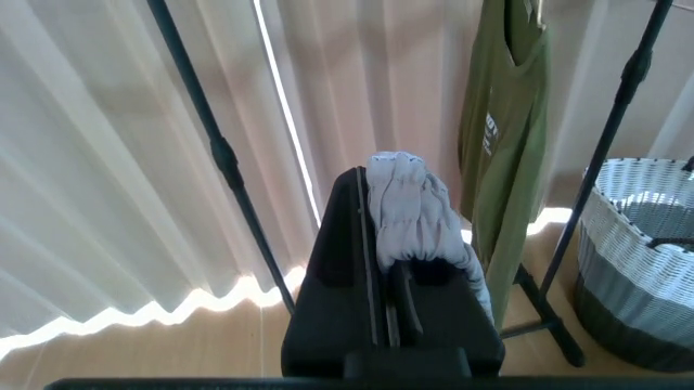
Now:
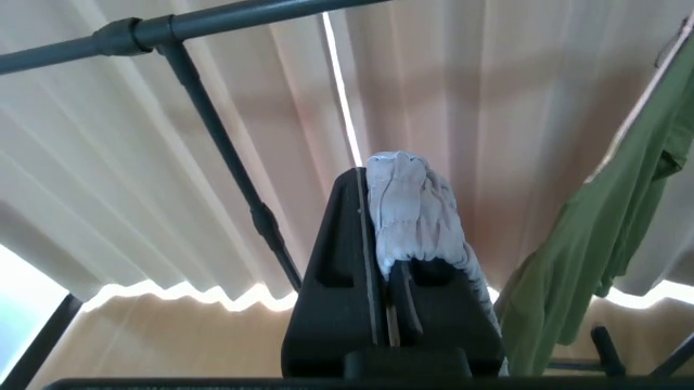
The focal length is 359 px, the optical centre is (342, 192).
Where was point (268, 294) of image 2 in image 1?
[209, 294]
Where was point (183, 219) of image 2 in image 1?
[106, 223]
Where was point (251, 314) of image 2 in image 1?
[193, 323]
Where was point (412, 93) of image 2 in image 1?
[333, 50]
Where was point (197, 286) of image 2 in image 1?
[126, 309]
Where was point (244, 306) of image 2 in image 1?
[184, 315]
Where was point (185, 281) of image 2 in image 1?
[111, 306]
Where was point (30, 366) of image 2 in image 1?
out of view
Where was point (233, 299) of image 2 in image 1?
[171, 311]
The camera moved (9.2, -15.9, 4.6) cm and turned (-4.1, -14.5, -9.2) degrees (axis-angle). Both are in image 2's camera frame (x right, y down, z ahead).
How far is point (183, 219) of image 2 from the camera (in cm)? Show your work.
Match in image 1: (106, 223)
Lens distortion: small
With the camera's turn undone = (106, 223) rotated by (4.1, 14.5, 9.2) degrees = (220, 168)
Parallax in y = 168 - 219 = -51 px
Pixels from centre = 168 - 192 = -24 px
Depth = (focal length * move down - pixels from centre * move ahead) / parallax = (359 * (-15.9) - (-24) * 4.6) / (-51) = (-5708.1 - (-110.4)) / (-51) = -5597.7 / (-51) = 109.8 cm
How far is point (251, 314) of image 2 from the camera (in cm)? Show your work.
Match in image 1: (193, 323)
Lens distortion: small
With the camera's turn undone = (193, 323) rotated by (4.1, 14.5, 9.2) degrees = (278, 270)
Parallax in y = 270 - 314 = -44 px
Pixels from centre = 270 - 192 = 78 px
Depth = (focal length * move down - pixels from centre * move ahead) / parallax = (359 * (-15.9) - 78 * 4.6) / (-44) = (-5708.1 - 358.8) / (-44) = -6066.9 / (-44) = 137.9 cm
